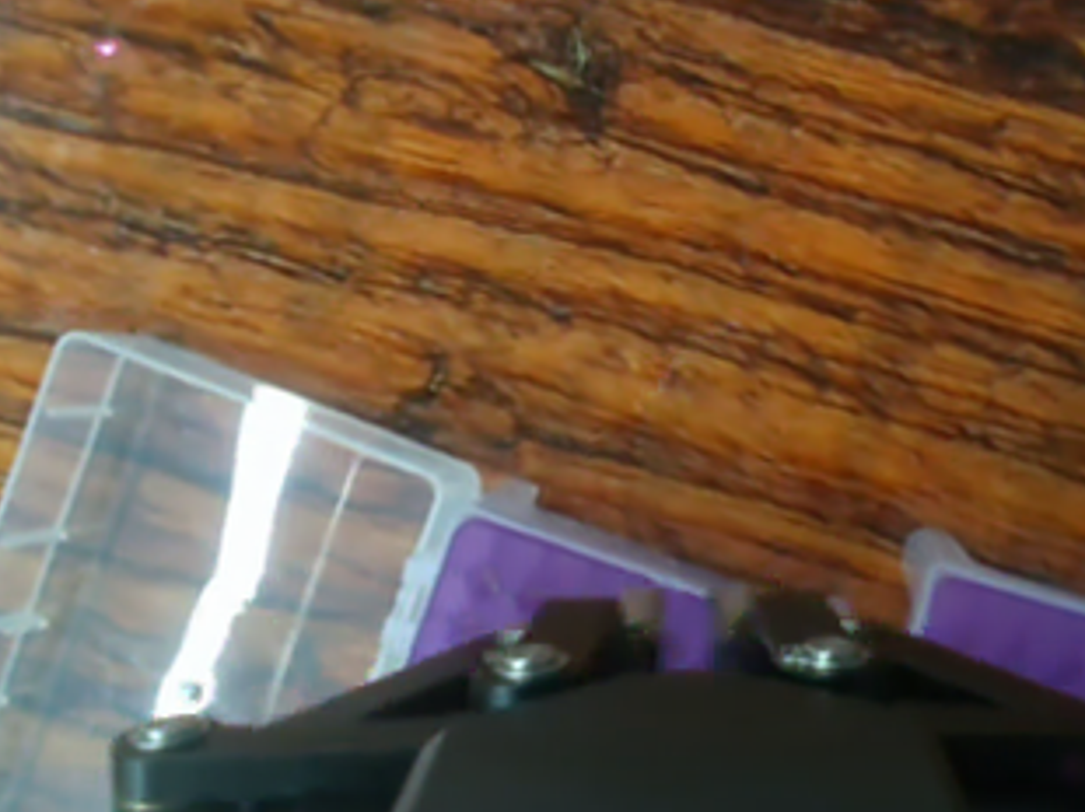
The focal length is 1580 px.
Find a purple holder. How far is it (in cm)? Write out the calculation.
Location: (526, 558)
Opposite edges: (438, 576), (711, 587)
Apparent span = √((711 - 438)² + (587 - 576)²) = 273 px
Real span ≈ 5.0 cm
Distance from the camera = focal length · real span / apparent span = 1580 · 5.0 / 273 = 28.9 cm
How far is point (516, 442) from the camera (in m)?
0.334
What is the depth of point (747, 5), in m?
0.338
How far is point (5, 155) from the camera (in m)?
0.340
